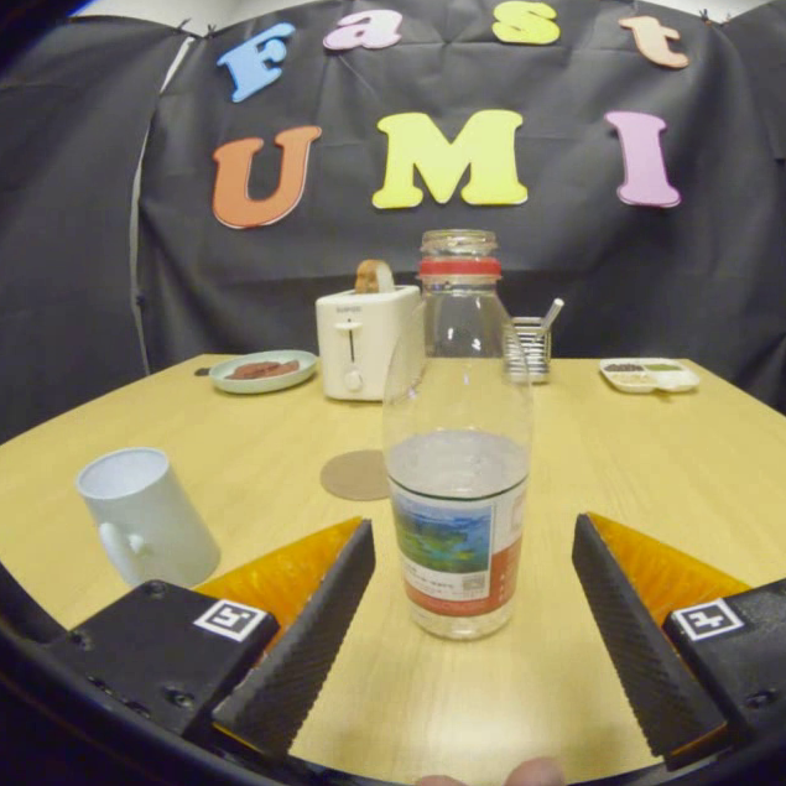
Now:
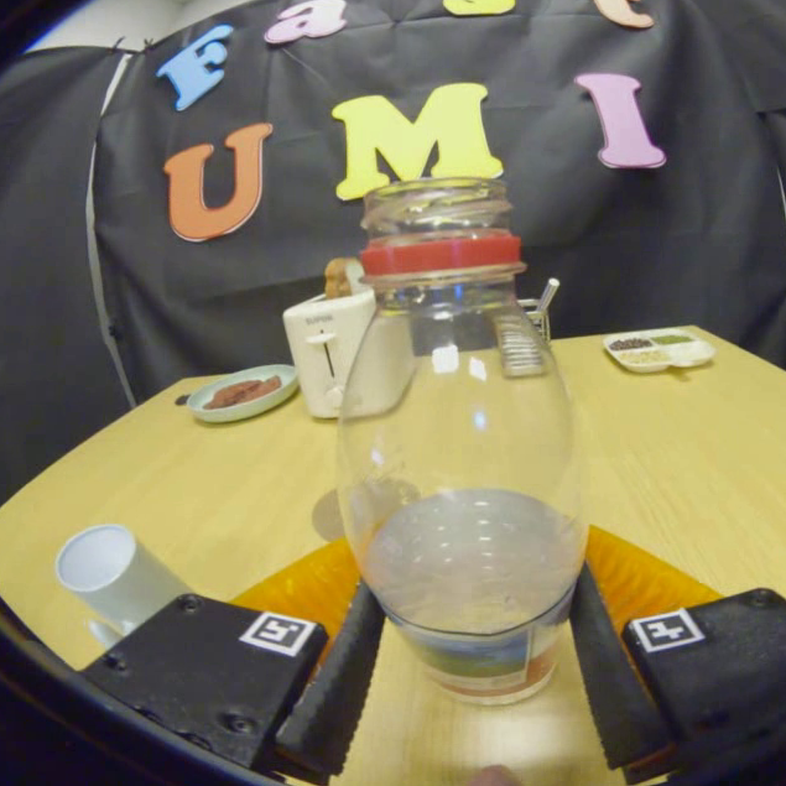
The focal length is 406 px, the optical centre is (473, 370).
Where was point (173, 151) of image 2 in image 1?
[225, 140]
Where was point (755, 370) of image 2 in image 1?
[737, 401]
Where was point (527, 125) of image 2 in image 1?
[555, 156]
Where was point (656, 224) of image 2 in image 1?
[664, 262]
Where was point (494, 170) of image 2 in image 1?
[519, 196]
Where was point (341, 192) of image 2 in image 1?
[376, 201]
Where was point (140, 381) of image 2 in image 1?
[160, 352]
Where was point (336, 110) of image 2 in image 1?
[381, 123]
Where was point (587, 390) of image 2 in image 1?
[577, 402]
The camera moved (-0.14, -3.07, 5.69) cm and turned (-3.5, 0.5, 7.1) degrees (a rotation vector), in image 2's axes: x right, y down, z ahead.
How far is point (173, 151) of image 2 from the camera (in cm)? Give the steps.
Match in image 1: (225, 140)
Lens distortion: too large to triangulate
Depth by eye ≈ 69.6 cm
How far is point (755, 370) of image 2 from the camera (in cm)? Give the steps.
Match in image 1: (737, 401)
Lens distortion: too large to triangulate
Depth by eye ≈ 47.2 cm
